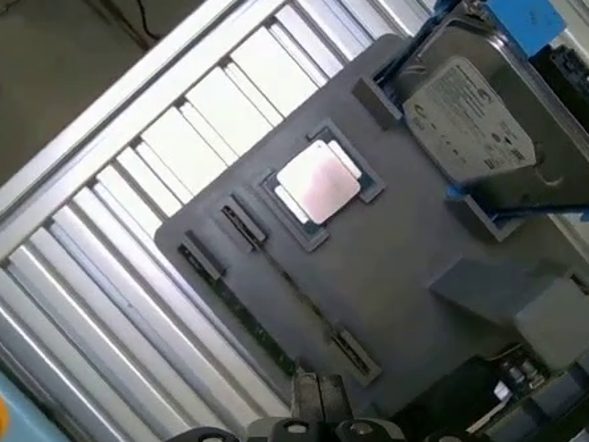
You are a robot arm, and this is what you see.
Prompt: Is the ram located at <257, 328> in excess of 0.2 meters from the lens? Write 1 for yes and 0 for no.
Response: 1

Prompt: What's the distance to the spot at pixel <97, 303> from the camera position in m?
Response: Its depth is about 0.348 meters.

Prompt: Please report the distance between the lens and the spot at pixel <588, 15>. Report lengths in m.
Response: It's about 0.355 meters away.

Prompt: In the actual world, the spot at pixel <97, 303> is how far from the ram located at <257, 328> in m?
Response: Close to 0.113 meters.

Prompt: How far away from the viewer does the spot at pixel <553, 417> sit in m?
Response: Looks like 0.346 meters.

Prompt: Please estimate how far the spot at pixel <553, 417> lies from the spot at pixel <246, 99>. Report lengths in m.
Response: Looks like 0.293 meters.

